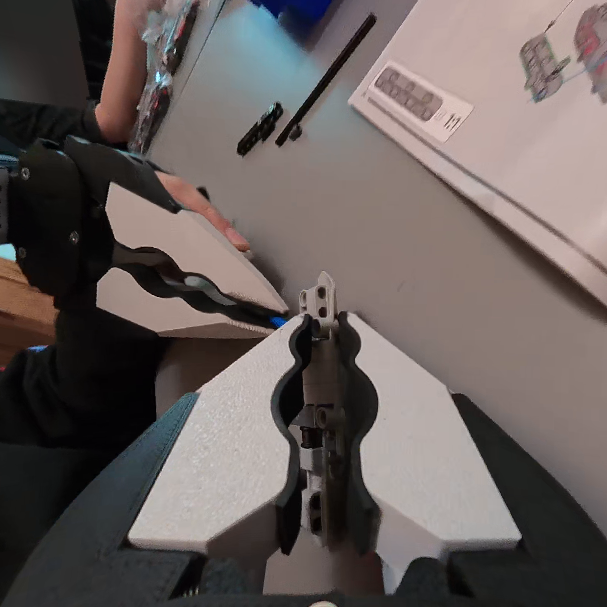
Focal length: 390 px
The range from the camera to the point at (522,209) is 118 millimetres.
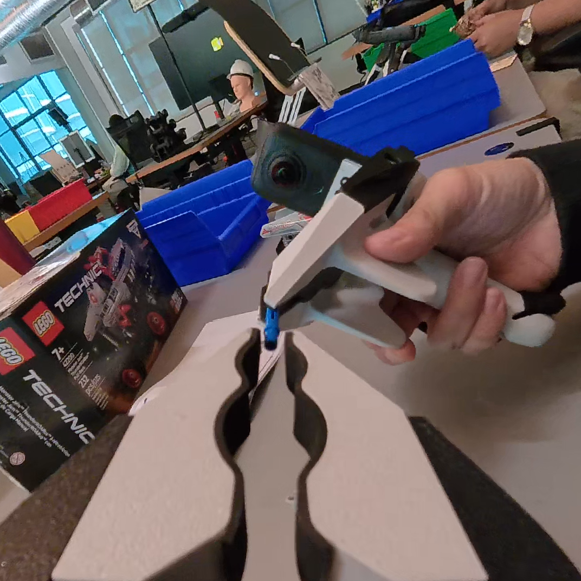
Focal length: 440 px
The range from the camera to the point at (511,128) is 690 millimetres.
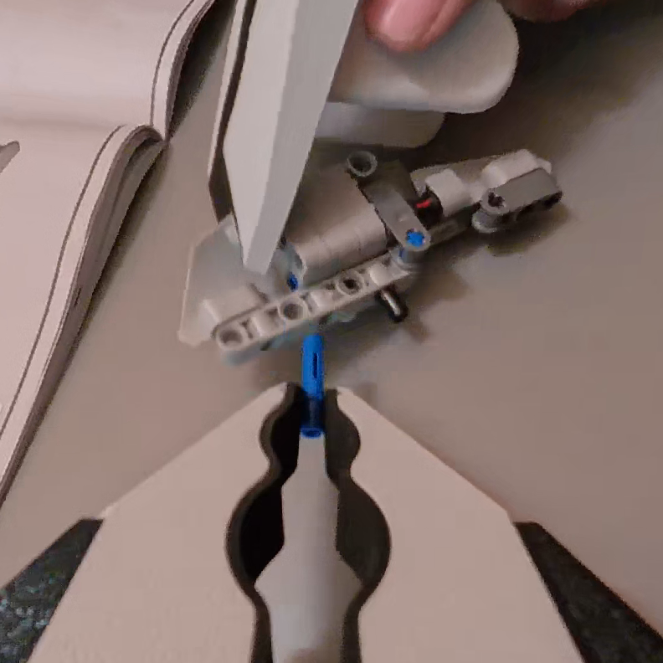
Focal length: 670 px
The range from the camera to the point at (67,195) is 211 millimetres.
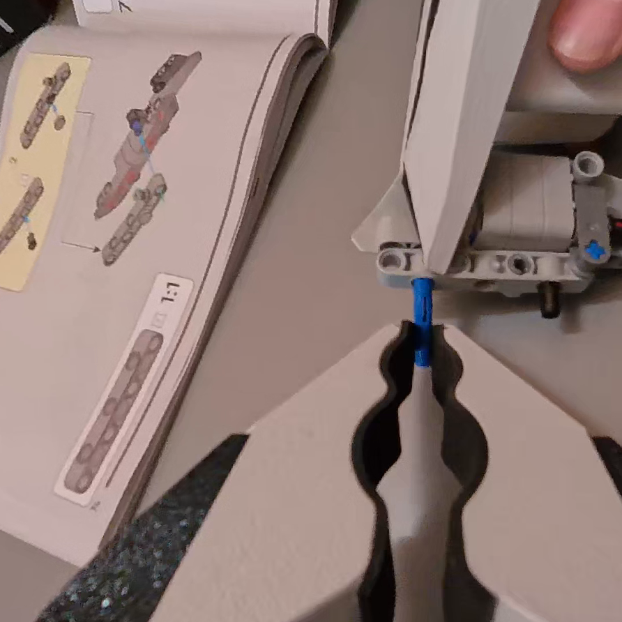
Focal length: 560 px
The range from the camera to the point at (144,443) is 184 millimetres.
